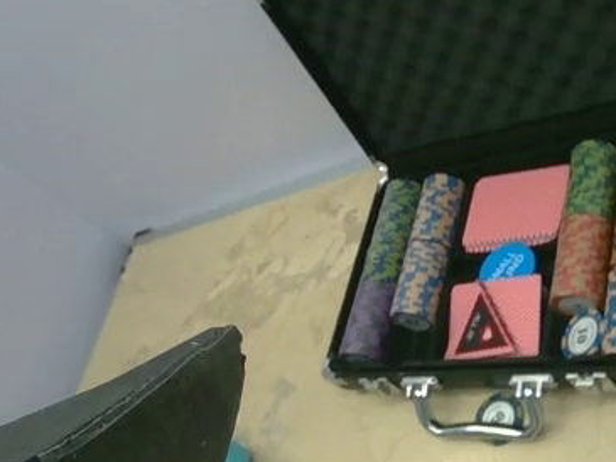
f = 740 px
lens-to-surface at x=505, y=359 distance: 49.3 cm
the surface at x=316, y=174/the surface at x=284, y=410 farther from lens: the surface at x=316, y=174
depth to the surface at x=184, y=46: 74.9 cm
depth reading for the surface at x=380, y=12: 58.8 cm
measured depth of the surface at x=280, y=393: 69.5 cm
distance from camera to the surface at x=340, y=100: 66.4 cm
